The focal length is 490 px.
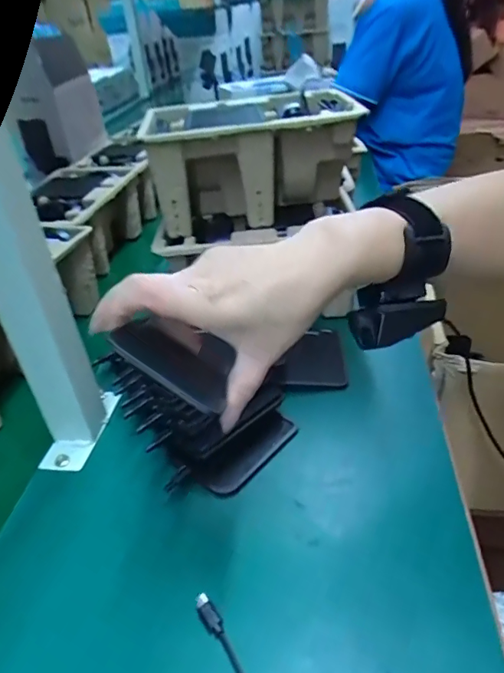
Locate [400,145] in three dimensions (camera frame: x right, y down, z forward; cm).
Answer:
(33.8, -43.6, 112.2)

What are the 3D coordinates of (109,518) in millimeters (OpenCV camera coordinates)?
(-110, 141, 382)

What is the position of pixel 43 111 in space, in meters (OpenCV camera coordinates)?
(-0.374, -0.402, 0.881)

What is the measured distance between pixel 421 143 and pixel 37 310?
1030mm

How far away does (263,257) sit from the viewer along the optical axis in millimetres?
302

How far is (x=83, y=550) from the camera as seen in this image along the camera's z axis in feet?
1.204

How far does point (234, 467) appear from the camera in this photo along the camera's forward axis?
1.378ft

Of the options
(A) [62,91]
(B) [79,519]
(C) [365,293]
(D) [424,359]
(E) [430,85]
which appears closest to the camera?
(C) [365,293]

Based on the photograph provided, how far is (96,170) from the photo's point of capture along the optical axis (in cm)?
80.8

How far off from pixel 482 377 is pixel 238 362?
10.64 inches

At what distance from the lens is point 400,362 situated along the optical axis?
0.485m

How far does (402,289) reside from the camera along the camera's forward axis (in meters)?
0.324

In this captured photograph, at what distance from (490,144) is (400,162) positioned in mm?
725

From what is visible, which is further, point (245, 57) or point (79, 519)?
point (245, 57)

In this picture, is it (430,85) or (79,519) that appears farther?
(430,85)

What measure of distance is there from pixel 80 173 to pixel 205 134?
0.428 m

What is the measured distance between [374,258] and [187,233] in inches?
11.53

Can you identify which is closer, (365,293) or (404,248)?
(404,248)

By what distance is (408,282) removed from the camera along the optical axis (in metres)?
0.323

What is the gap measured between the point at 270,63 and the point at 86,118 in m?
0.991

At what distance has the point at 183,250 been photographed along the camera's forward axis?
1.681 ft

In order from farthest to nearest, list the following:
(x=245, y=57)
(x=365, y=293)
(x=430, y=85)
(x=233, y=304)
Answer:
(x=245, y=57)
(x=430, y=85)
(x=365, y=293)
(x=233, y=304)

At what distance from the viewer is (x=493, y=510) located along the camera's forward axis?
52.8cm
